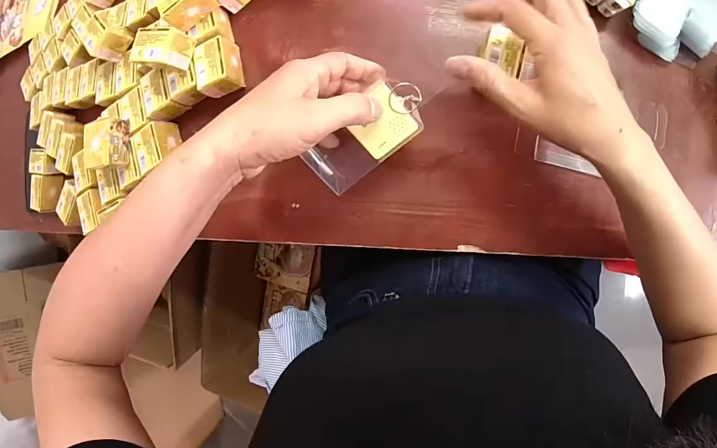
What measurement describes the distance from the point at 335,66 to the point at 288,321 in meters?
0.392

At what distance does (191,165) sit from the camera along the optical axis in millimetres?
228

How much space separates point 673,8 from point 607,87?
207 mm

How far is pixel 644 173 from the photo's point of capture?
20.2 cm

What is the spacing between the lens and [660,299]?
0.813 ft

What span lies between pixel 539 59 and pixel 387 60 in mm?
175

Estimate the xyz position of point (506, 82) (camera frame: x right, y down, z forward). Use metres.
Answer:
(0.093, -0.094, 0.225)

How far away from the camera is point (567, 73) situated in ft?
0.652

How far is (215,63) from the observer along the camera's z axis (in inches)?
13.31

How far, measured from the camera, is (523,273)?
366mm

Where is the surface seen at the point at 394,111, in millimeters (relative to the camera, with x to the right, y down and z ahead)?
(26, -87, 288)

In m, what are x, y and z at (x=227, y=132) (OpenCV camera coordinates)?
(-0.084, -0.059, 0.232)

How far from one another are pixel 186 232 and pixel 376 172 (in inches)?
7.28

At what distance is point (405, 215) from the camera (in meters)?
0.363

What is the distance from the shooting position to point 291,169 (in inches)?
15.27

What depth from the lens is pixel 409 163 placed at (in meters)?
0.359

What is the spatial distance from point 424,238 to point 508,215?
8.4 centimetres
